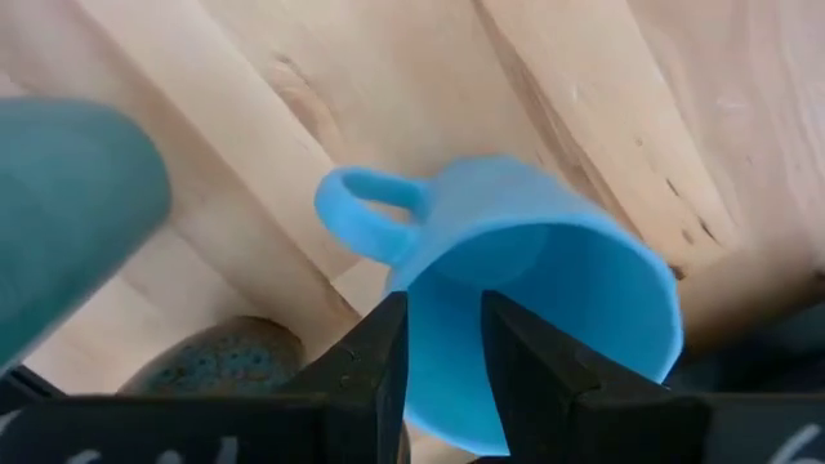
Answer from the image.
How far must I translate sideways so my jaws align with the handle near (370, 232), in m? Compared with the fingertips, the handle near (370, 232) sits off to the side by 0.021m left.
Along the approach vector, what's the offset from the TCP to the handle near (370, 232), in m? Only counting the approach direction, the handle near (370, 232) is forward of the fingertip plane by 0.016m.
